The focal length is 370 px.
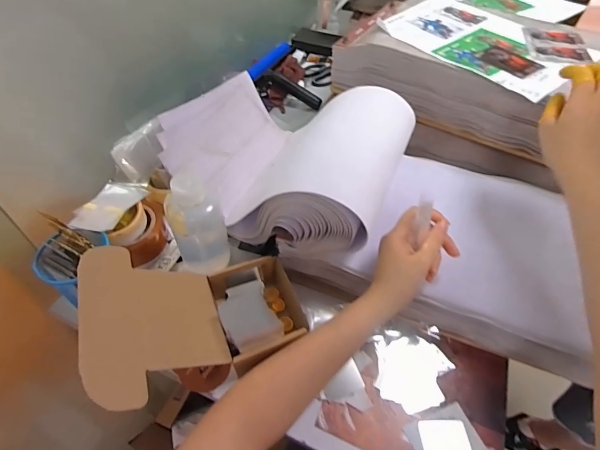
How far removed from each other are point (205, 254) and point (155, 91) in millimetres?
345

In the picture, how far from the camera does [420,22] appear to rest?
2.195 feet

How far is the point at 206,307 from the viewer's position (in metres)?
0.440

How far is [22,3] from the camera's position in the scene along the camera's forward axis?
1.965 feet

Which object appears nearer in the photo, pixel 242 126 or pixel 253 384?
pixel 253 384

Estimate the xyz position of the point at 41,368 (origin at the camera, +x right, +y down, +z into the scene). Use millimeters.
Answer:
(-449, 249, 605)

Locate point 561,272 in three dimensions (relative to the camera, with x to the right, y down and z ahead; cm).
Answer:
(33.2, 6.0, 49.2)

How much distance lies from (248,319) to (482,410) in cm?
29.9

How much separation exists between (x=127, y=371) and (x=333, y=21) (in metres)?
1.091

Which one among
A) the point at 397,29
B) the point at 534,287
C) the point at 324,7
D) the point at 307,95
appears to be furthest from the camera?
the point at 324,7

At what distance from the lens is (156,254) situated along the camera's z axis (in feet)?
1.893

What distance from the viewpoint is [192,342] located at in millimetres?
397

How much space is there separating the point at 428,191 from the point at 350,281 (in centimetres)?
21.9

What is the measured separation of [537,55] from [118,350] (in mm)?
721

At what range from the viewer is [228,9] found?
101.9 centimetres

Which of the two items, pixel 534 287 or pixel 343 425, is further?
pixel 534 287

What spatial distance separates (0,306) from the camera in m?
0.513

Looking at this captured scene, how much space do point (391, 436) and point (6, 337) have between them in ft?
1.877

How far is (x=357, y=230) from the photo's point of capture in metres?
0.436

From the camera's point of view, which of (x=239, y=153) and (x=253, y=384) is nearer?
(x=253, y=384)

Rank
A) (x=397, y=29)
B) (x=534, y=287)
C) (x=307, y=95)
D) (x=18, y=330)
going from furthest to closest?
(x=307, y=95), (x=397, y=29), (x=18, y=330), (x=534, y=287)

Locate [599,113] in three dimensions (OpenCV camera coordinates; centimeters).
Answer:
(33.0, -12.4, 42.9)

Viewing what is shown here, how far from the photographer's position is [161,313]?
0.397 m
